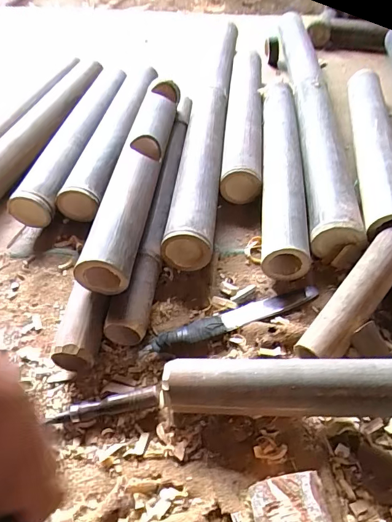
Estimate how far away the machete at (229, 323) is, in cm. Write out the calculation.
Edges: (144, 348), (318, 293)
Actual size ~ 26.7 cm
Size in the image = sqrt((318 - 144)**2 + (348 - 293)**2) = 182 px
Focal length ~ 400 px
Depth = focal length * actual size / size in the image = 400 * 26.7 / 182 = 58.7 cm
